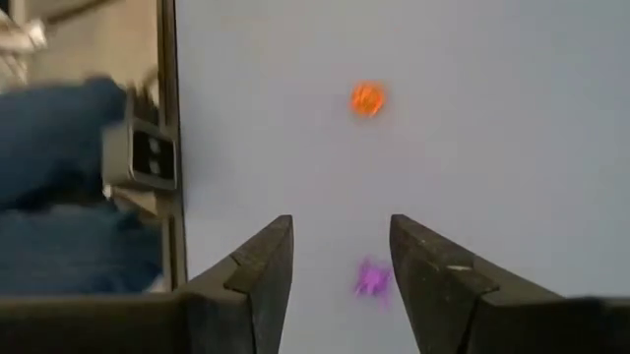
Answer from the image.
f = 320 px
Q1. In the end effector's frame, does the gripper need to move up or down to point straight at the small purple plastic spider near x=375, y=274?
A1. down

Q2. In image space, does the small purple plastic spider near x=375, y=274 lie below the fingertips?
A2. yes

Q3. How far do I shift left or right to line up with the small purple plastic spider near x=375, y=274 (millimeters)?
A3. right by 29 millimeters

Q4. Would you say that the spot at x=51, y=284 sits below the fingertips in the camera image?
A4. yes

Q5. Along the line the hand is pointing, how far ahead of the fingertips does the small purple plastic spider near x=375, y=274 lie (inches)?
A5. 3.0 inches

